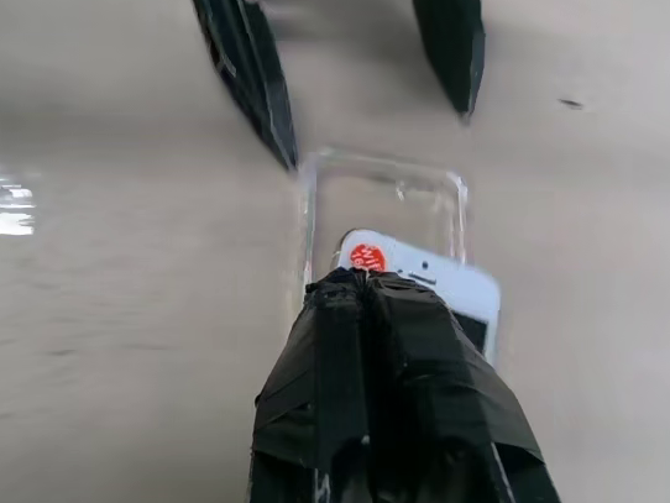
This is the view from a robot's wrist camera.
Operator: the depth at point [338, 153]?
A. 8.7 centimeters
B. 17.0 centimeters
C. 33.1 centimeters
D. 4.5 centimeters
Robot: B. 17.0 centimeters
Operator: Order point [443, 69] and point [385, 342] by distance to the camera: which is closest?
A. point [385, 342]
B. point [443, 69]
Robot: A. point [385, 342]
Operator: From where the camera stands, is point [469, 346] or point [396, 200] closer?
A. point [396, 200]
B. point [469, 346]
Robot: B. point [469, 346]
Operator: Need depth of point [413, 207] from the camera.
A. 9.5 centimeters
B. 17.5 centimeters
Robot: B. 17.5 centimeters
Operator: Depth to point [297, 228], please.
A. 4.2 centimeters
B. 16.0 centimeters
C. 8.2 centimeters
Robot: B. 16.0 centimeters
